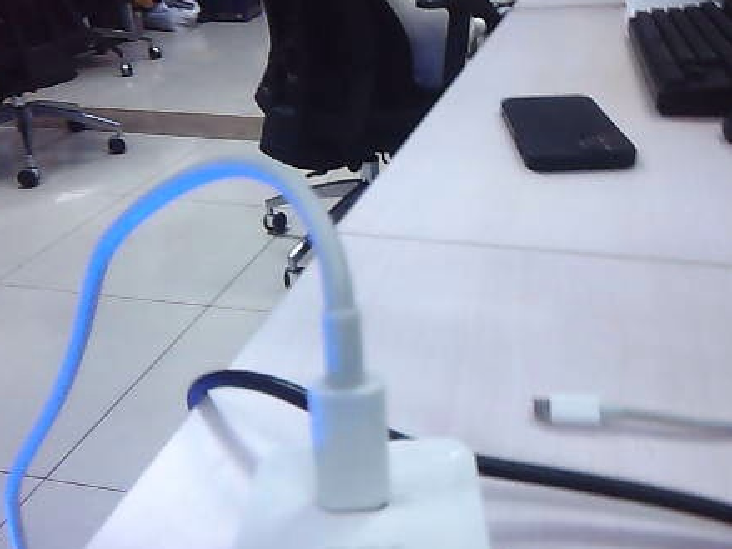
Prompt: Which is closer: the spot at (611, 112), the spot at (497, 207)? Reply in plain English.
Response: The spot at (497, 207) is in front.

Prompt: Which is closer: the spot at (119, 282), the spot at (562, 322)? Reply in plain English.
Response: The spot at (562, 322) is in front.

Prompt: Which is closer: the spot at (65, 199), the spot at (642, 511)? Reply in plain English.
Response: The spot at (642, 511) is in front.

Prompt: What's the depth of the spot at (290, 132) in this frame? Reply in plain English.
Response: I'd estimate 182.9 cm.

